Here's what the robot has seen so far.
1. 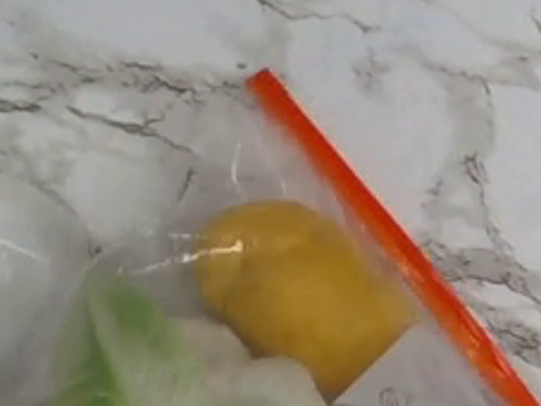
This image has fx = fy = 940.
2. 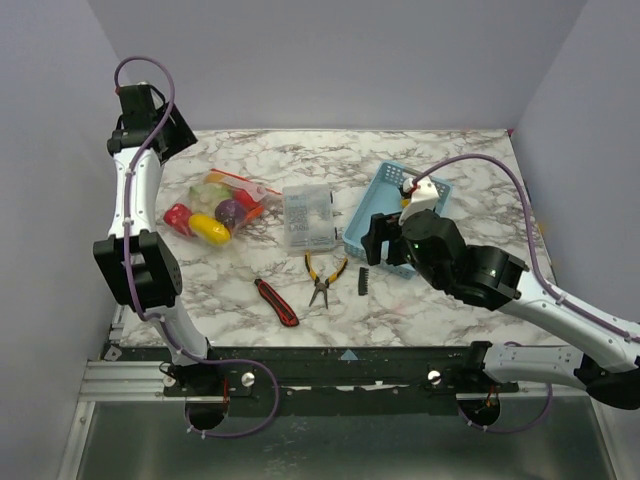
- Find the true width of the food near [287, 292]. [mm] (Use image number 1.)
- A gripper closing on the food near [287, 292] needs an opening of about 74mm.
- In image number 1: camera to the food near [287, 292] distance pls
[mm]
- The camera depth at the food near [287, 292] is 316mm.
